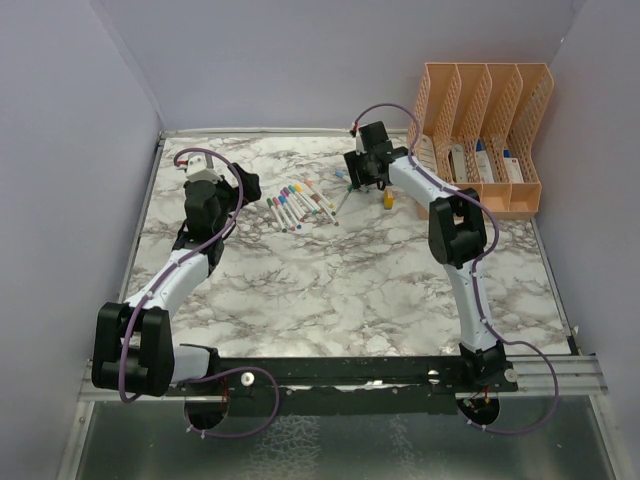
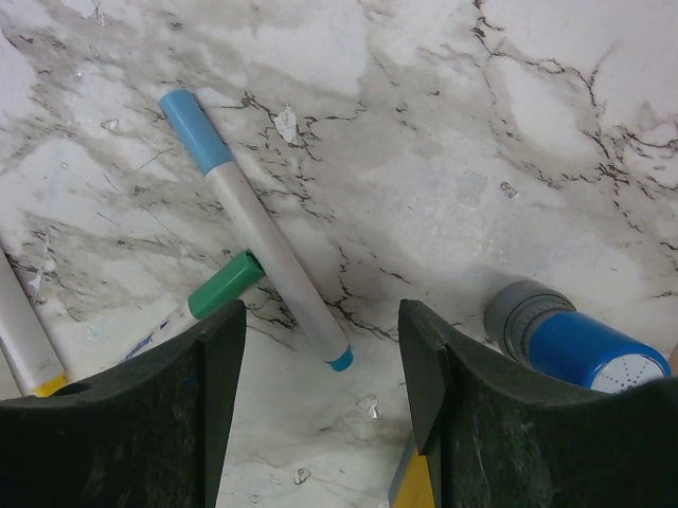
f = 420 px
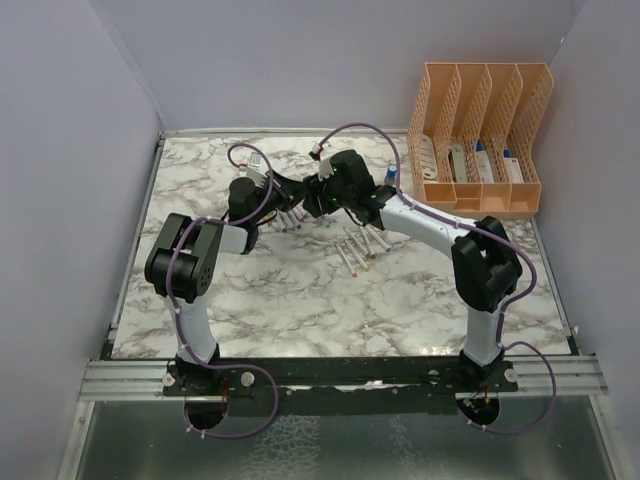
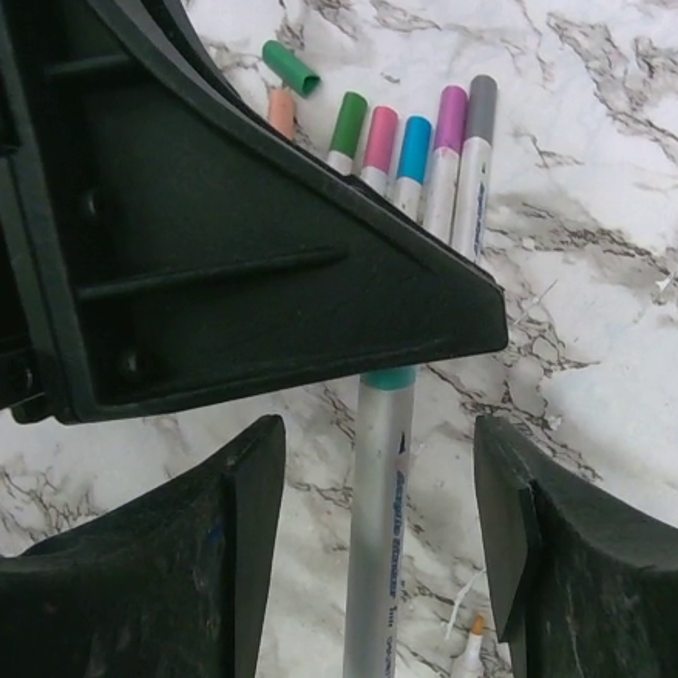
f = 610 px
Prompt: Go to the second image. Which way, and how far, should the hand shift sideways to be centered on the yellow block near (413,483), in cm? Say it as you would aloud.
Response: right by four centimetres

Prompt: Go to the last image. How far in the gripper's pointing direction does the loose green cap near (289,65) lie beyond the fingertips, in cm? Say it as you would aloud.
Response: twenty-one centimetres

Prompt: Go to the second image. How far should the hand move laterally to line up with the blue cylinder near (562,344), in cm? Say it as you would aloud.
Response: right by seven centimetres

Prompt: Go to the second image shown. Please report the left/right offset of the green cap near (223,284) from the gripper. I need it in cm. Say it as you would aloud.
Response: left by four centimetres

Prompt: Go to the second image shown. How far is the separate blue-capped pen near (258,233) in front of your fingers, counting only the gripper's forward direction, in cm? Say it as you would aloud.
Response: three centimetres

